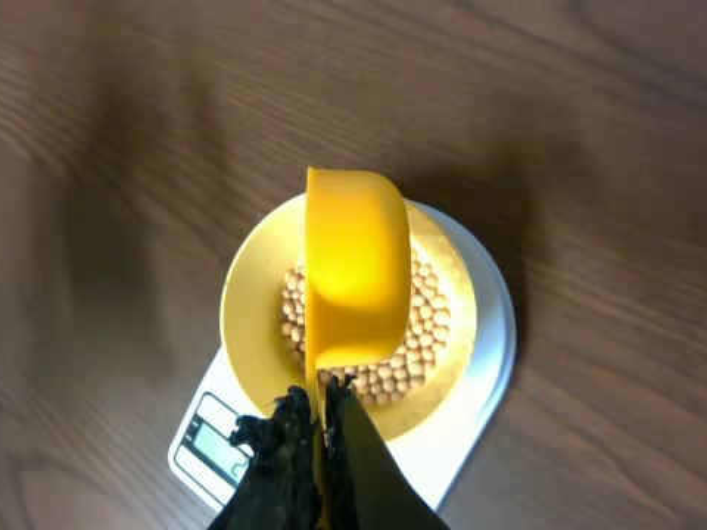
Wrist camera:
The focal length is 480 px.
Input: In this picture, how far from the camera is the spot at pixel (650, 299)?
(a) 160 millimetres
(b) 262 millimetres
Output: b
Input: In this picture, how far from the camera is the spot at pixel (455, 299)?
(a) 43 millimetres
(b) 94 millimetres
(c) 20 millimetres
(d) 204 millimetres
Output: d
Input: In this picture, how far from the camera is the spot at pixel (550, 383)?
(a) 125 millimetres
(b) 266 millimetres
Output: b
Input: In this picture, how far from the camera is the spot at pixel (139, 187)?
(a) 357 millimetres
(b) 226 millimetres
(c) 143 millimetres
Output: a
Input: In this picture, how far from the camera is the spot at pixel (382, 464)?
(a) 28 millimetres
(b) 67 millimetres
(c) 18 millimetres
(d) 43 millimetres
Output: b
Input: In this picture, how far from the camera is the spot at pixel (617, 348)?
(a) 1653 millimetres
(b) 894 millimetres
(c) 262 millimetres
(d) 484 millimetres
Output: c
